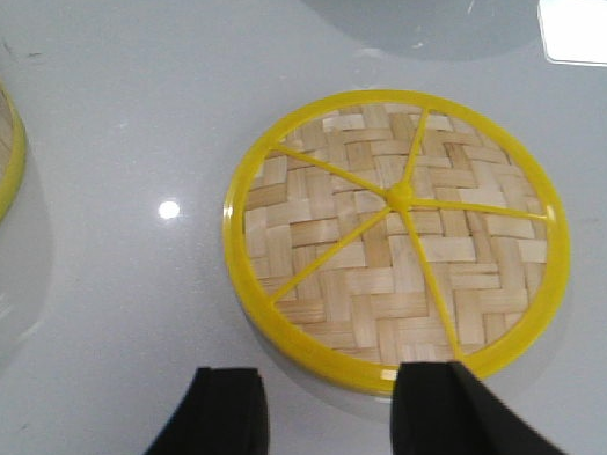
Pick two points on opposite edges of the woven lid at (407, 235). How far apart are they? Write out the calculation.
Actual span: about 21.9 cm
Opposite edges: (229, 267), (561, 208)
Apparent span = sqrt((561 - 229)^2 + (267 - 208)^2) = 337 px
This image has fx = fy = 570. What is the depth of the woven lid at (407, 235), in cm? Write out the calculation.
Depth = focal length * actual span / apparent span = 570 * 21.9 / 337 = 37.0 cm
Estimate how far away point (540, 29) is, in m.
0.477
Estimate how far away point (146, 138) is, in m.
0.416
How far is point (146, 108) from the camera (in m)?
0.428
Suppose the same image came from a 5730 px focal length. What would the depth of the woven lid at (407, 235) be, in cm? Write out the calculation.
Depth = focal length * actual span / apparent span = 5730 * 21.9 / 337 = 372.4 cm
